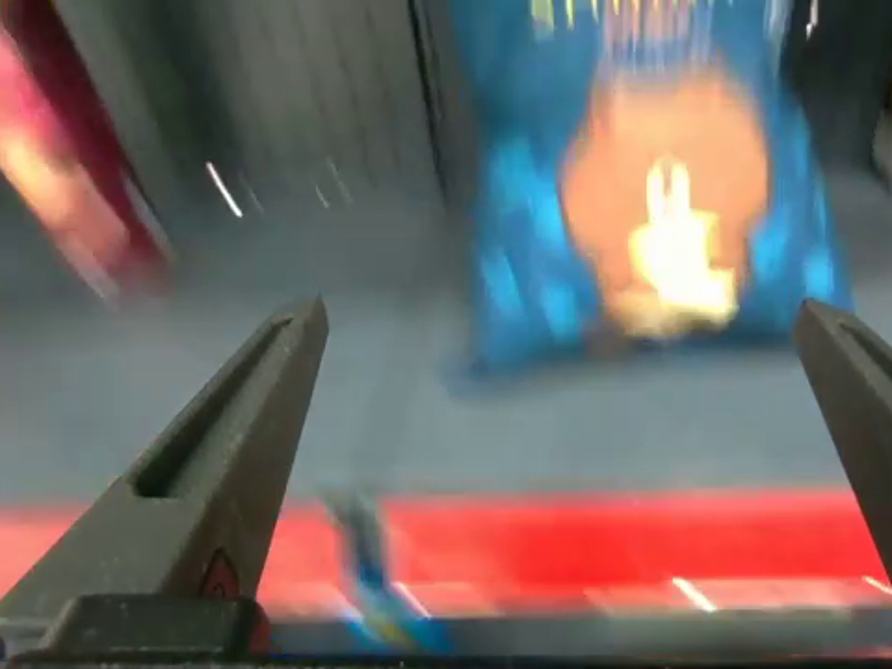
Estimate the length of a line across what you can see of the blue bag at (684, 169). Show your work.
True span ≈ 14.3 cm
Edges: (480, 184), (812, 160)
Apparent span = √((812 − 480)² + (184 − 160)²) = 333 px
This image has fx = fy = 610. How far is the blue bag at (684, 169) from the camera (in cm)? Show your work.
Distance = focal length × true span / apparent span = 610 × 14.3 / 333 = 26.2 cm
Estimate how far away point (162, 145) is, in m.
0.453
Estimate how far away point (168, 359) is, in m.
0.336
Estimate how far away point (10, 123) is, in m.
0.331
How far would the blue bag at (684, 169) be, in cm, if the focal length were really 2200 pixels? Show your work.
Distance = focal length × true span / apparent span = 2200 × 14.3 / 333 = 94.5 cm
